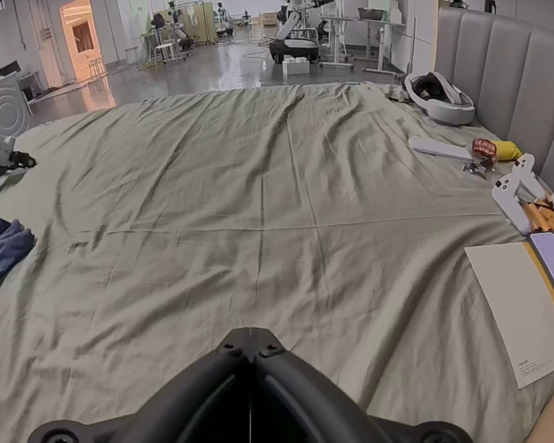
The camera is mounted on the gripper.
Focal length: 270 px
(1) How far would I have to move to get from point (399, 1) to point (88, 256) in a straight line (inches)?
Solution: 166.0in
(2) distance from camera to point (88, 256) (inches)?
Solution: 13.3in
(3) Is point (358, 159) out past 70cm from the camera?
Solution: No
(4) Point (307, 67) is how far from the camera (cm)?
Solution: 306.7cm
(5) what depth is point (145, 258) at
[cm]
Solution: 34.0cm
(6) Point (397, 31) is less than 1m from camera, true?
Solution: No
